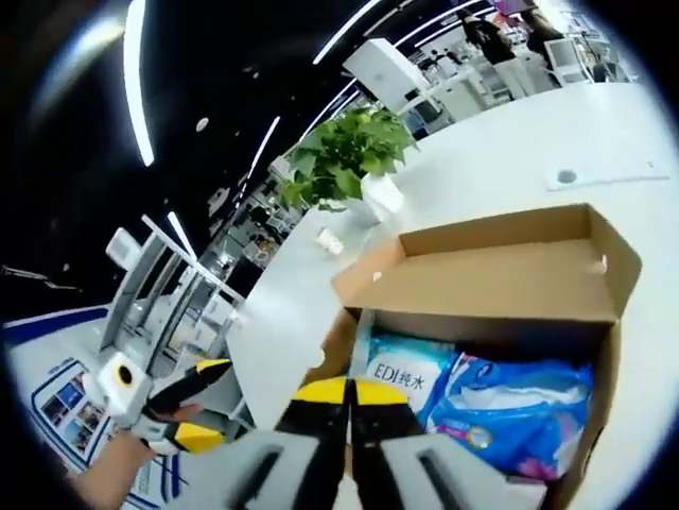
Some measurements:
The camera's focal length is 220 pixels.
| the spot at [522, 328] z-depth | 11.9 cm |
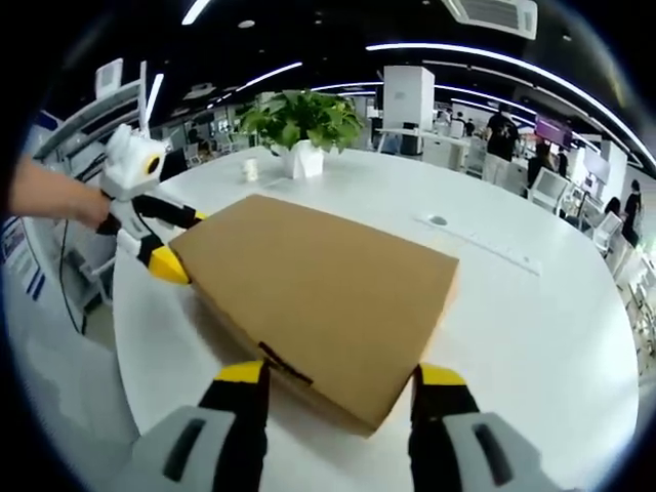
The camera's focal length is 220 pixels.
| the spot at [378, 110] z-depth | 468.6 cm |
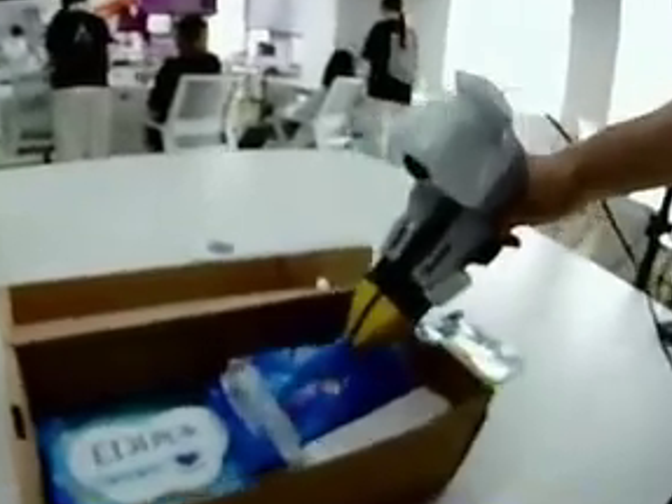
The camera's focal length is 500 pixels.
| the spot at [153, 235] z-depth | 69.2 cm |
